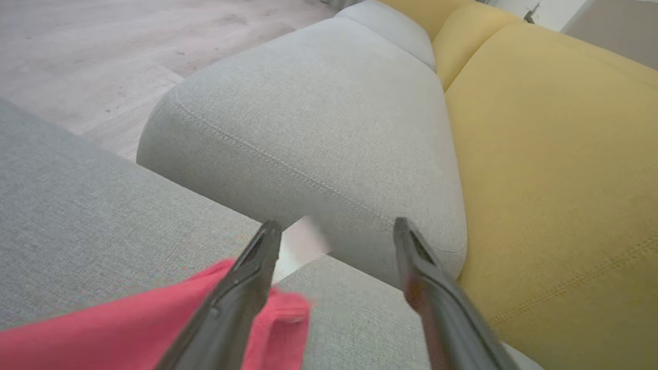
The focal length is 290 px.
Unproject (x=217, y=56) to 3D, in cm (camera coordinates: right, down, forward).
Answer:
(-47.9, -55.1, 126.0)

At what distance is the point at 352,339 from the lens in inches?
8.68

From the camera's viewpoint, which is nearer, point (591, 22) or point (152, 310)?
point (152, 310)

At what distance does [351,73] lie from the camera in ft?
2.270

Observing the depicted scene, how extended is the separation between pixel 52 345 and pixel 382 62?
92.6 centimetres

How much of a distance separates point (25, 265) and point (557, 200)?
0.562m

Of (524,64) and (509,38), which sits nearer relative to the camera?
(524,64)

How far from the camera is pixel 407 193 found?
1.523ft

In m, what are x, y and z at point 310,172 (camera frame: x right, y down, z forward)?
(-0.027, -0.017, 0.418)

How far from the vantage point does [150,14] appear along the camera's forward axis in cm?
127.3

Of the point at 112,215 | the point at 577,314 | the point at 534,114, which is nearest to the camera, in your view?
the point at 112,215

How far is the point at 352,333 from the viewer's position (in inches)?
8.82

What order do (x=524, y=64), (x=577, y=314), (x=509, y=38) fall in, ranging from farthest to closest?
(x=509, y=38) > (x=524, y=64) > (x=577, y=314)

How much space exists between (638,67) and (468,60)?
81.8 cm

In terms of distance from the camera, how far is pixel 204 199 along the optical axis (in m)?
0.267

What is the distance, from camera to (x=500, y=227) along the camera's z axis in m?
0.468

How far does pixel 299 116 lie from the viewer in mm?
467

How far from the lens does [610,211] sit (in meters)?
0.321

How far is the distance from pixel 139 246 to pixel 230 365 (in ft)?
0.592

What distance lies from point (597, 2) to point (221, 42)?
158.8 cm

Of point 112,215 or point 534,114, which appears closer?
point 112,215

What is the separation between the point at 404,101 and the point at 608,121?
1.359ft

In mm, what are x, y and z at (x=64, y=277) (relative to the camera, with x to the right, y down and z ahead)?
(-160, 56, 166)
